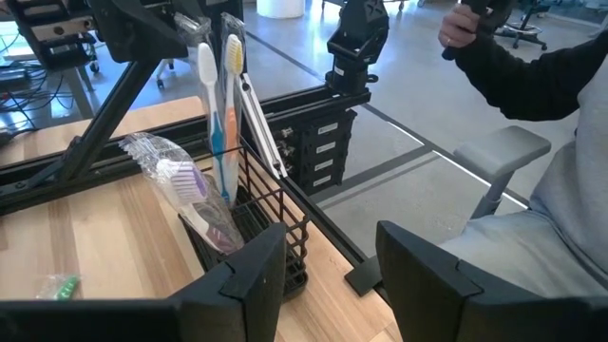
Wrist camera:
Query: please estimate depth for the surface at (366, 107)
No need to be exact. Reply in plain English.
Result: Around 244 cm.
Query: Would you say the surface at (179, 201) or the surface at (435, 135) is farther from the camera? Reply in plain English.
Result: The surface at (435, 135).
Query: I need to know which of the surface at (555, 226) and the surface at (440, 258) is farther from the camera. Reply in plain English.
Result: The more distant is the surface at (555, 226).
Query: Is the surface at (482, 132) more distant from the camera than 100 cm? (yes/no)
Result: yes
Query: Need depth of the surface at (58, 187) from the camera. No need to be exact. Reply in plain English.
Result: 36 cm or so.
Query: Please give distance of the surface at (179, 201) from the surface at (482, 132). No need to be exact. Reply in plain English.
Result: Best guess: 250 cm.
